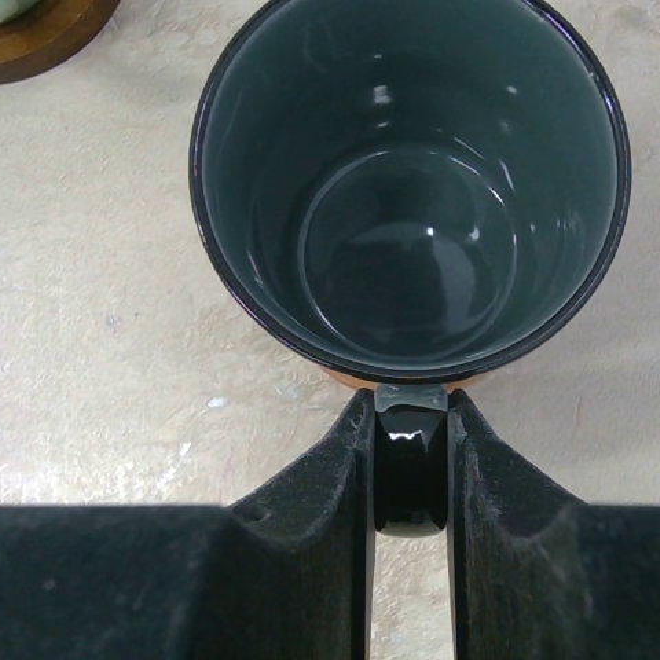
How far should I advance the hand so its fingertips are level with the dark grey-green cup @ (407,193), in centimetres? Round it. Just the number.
7

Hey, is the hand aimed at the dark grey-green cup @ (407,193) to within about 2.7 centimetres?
Yep

